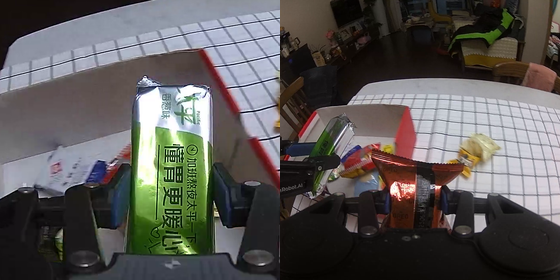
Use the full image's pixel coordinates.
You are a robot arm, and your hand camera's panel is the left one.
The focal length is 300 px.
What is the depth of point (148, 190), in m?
0.129
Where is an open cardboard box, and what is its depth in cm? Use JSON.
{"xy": [79, 109], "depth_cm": 32.6}
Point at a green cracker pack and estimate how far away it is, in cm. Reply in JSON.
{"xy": [170, 165], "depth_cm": 13.5}
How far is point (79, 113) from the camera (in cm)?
33.0
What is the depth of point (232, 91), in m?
0.420
